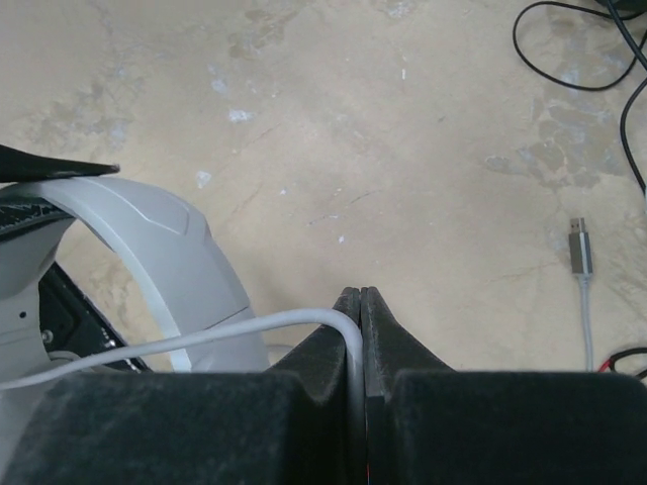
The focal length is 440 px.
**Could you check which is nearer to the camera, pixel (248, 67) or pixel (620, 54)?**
pixel (620, 54)

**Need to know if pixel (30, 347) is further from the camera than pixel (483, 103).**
nope

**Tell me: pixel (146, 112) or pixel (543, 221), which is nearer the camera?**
pixel (543, 221)

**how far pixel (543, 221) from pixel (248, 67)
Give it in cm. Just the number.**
30.6

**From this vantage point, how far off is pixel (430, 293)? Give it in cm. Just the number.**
37.6

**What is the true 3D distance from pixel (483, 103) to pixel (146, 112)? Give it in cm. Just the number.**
33.0

